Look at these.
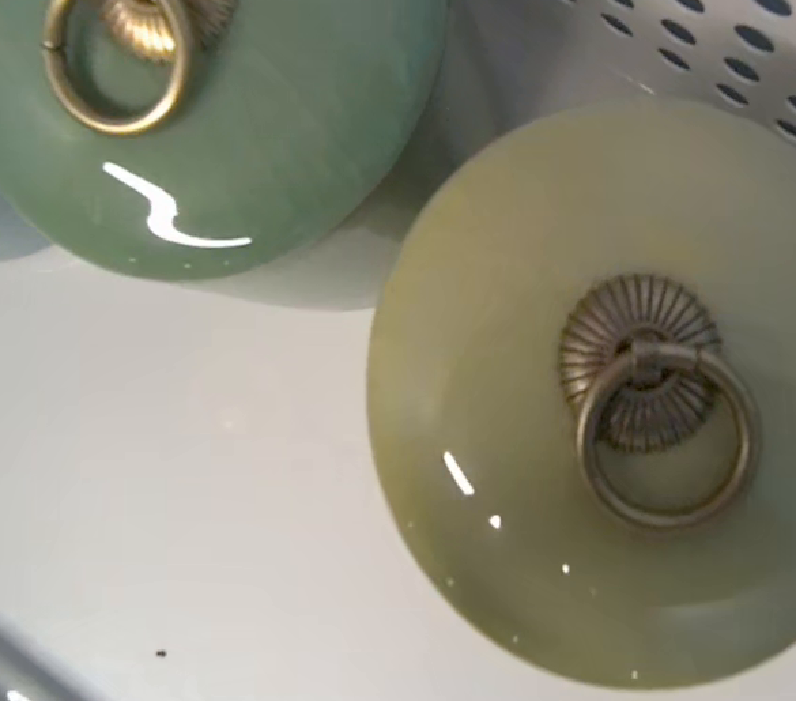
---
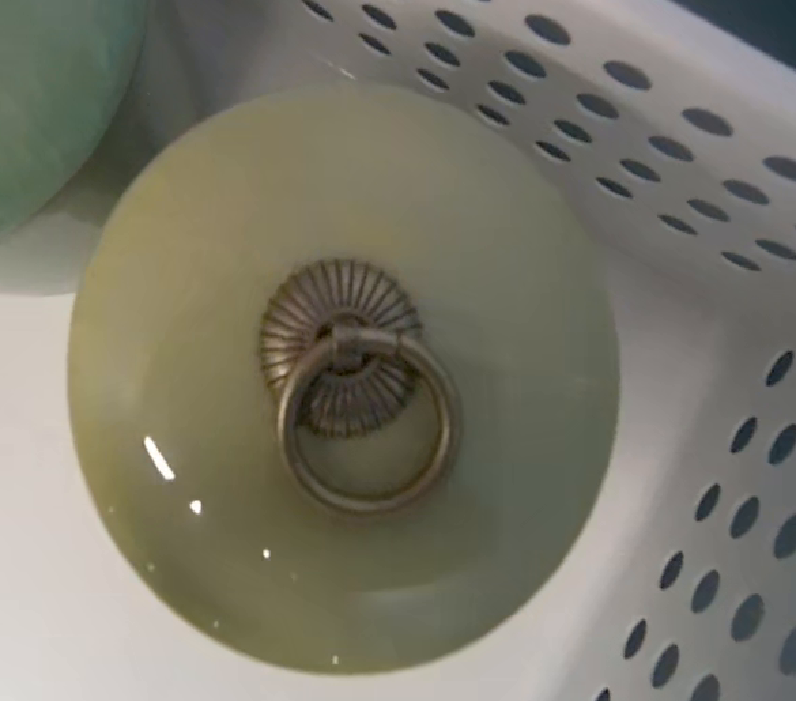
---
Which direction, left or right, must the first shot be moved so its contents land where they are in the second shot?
Left.
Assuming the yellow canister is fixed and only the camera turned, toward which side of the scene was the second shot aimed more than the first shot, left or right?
Right.
